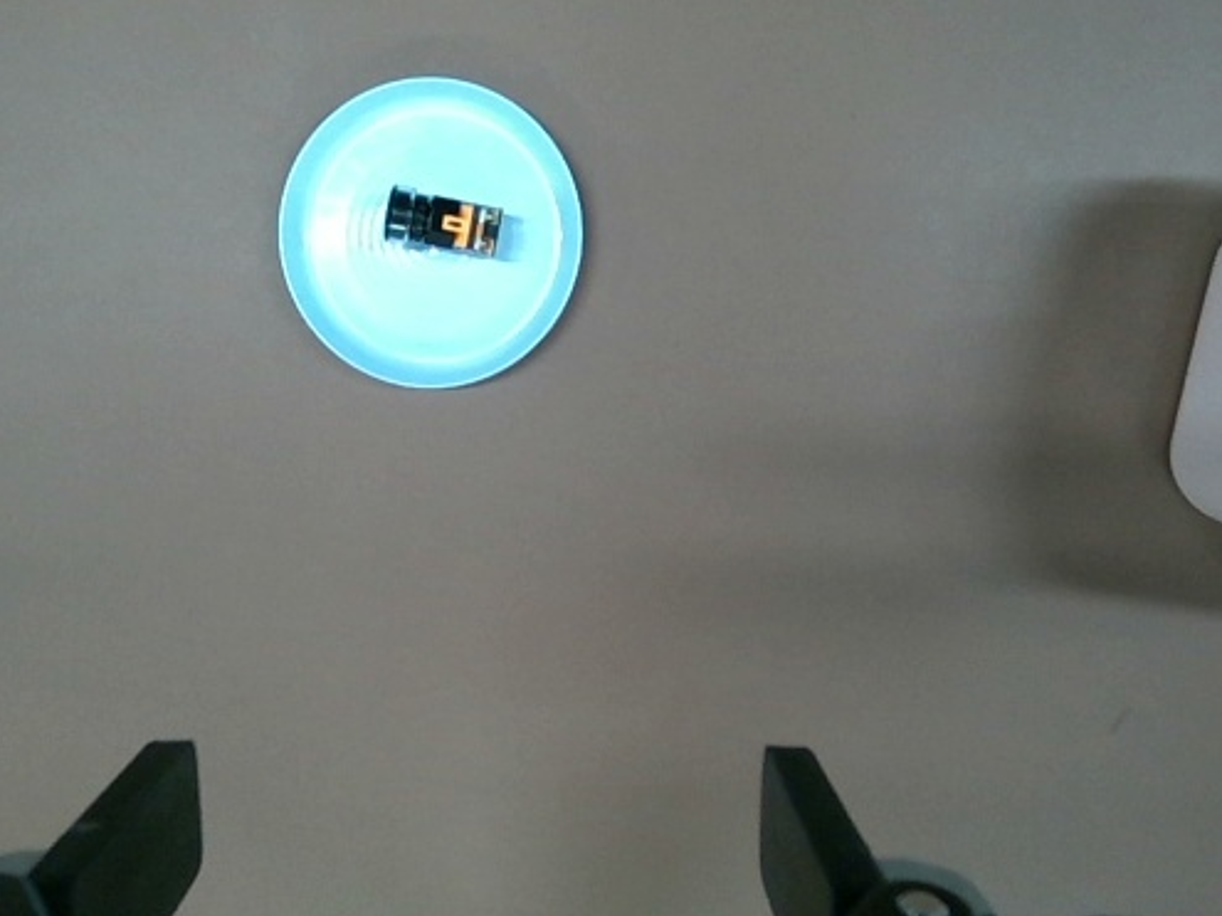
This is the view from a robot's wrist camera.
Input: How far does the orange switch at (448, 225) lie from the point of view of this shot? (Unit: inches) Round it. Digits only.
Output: 22
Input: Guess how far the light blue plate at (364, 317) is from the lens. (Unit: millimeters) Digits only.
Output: 598
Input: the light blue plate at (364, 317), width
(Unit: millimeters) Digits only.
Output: 186
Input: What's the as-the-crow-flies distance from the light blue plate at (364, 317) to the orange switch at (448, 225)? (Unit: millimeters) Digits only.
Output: 86
